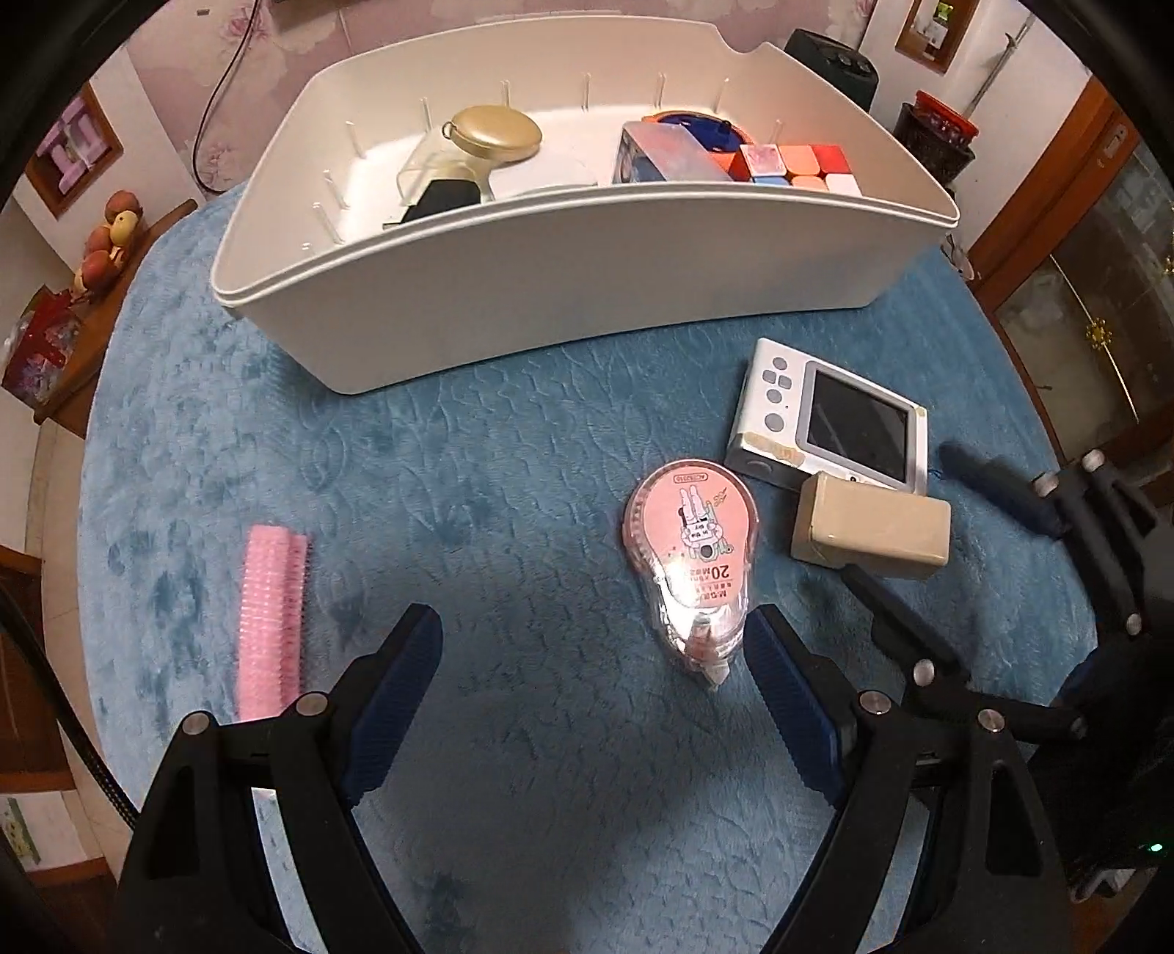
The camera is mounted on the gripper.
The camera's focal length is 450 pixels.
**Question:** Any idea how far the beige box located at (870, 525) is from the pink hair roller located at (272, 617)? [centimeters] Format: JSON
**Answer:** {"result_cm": 20.9}

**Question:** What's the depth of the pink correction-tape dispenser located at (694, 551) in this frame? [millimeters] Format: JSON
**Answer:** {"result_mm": 145}

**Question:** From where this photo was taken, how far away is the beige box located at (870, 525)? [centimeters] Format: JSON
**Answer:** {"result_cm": 13.0}

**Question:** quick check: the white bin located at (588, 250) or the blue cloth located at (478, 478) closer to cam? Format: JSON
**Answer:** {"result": "white bin"}

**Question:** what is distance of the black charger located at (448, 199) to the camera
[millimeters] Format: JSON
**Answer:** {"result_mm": 185}

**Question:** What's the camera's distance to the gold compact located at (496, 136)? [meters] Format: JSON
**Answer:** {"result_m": 0.183}

